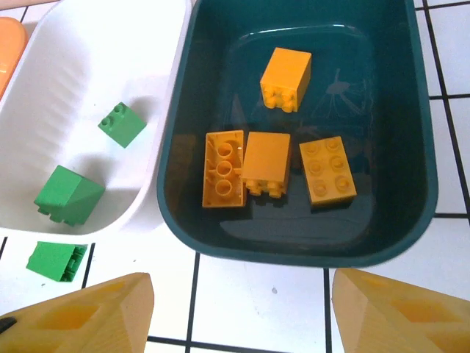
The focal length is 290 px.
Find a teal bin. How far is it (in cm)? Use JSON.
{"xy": [418, 110], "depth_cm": 17.2}
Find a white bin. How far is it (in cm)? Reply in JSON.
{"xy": [95, 44], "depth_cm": 32.3}
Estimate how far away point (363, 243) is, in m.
0.203
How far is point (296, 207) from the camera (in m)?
0.227
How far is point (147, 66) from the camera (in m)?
0.317
